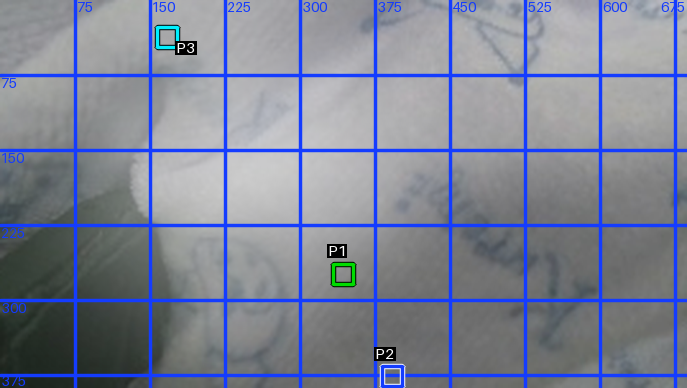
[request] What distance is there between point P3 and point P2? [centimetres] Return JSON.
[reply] {"result_cm": 5.6}
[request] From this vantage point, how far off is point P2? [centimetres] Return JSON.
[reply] {"result_cm": 8.0}
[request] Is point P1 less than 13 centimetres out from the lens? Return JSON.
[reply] {"result": true}
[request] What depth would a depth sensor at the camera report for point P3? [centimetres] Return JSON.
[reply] {"result_cm": 7.4}
